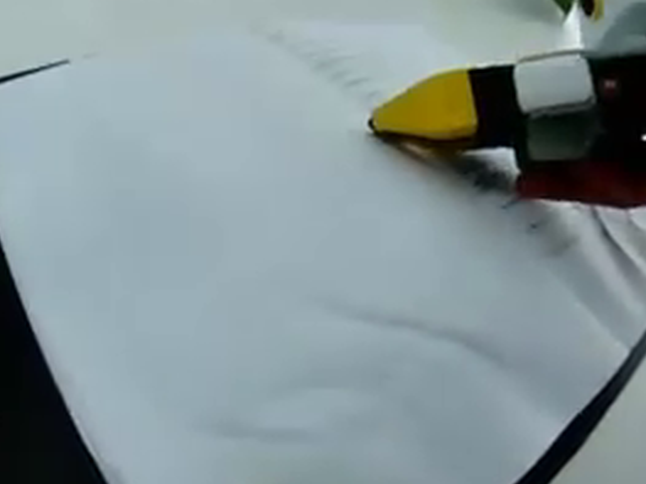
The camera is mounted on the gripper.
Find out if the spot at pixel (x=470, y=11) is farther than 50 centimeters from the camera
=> yes
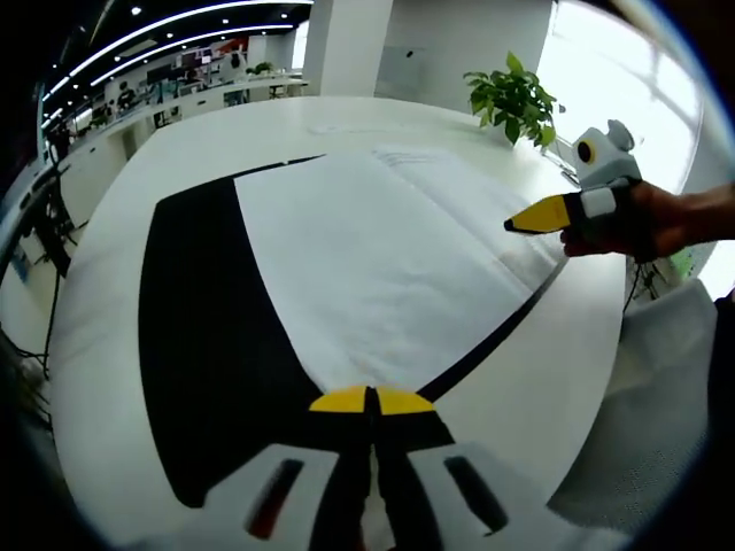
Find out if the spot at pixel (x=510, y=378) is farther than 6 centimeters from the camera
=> yes
